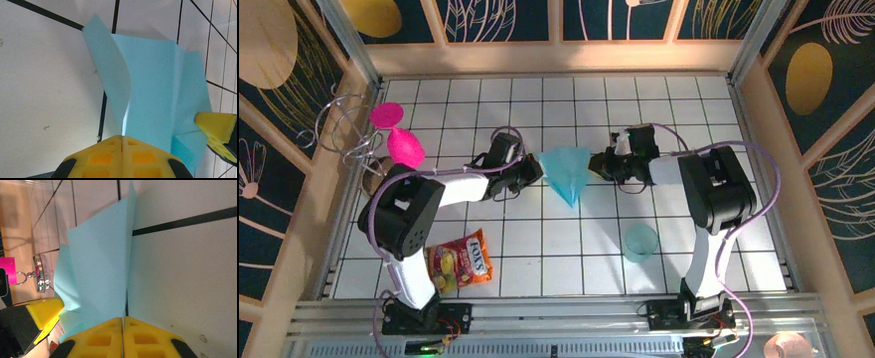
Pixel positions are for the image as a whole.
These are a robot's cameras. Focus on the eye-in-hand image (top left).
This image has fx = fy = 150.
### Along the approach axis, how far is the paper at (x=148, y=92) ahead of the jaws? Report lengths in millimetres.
58mm

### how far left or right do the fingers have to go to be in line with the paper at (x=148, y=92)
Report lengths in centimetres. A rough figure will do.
right by 3cm

